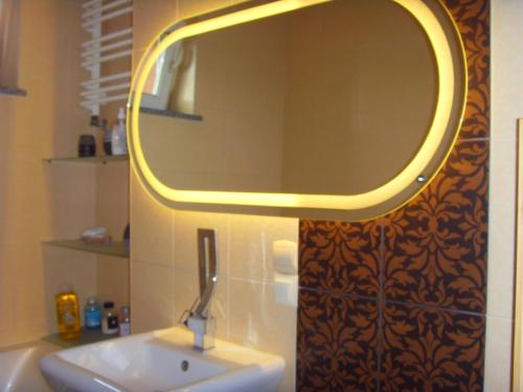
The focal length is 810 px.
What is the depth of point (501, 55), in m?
1.966
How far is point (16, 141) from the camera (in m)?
2.927
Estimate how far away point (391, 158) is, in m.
2.093
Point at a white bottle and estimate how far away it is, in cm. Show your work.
Position in the image: (119, 135)
Edges: (118, 154), (121, 108)
Apparent span = √((121 - 118)² + (154 - 108)²) = 46 px
True span ≈ 16.2 cm
Depth = focal length · true span / apparent span = 810 · 16.2 / 46 = 285.3 cm
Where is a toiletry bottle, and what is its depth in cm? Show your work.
Position in the image: (68, 313)
Edges: (65, 284), (70, 339)
Apparent span = √((70 - 65)² + (339 - 284)²) = 55 px
True span ≈ 20.5 cm
Depth = focal length · true span / apparent span = 810 · 20.5 / 55 = 301.9 cm
